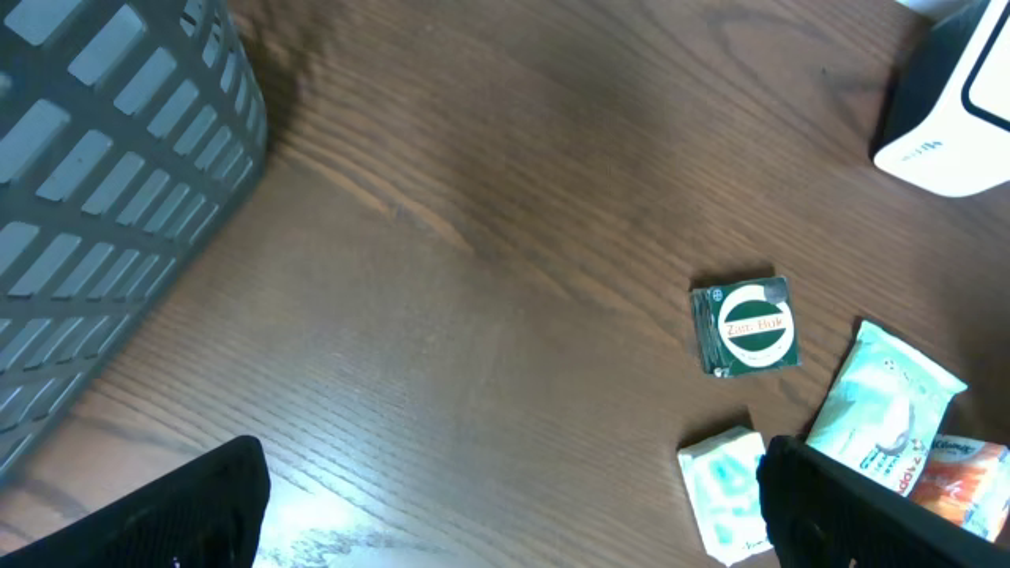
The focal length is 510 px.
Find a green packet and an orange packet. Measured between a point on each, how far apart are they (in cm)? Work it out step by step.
Green packet: pixel (745, 324), depth ≈ 34.4 cm
Orange packet: pixel (963, 488), depth ≈ 33.6 cm
Gap across the image ≈ 17.8 cm
Depth gap = 34.4 − 33.6 = 0.8 cm
Distance = √(gap across the image² + depth gap²) = √(17.8² + 0.8²) = 17.8 cm
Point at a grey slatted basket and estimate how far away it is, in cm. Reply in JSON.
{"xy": [134, 111], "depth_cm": 18.3}
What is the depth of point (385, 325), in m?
0.332
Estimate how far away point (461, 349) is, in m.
0.339
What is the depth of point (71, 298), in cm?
22.0
